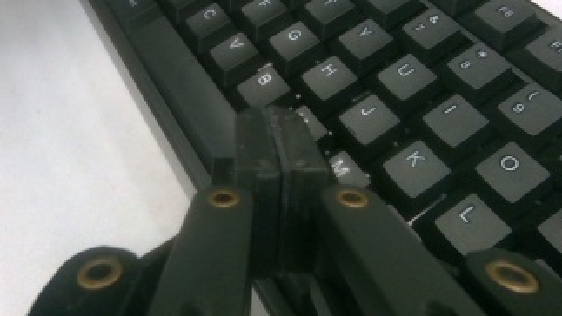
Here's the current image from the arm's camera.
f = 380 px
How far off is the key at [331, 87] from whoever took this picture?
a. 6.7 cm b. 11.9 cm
b.
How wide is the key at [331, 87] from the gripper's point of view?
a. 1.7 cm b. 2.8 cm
a.
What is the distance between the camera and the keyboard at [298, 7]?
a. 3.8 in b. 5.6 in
b.
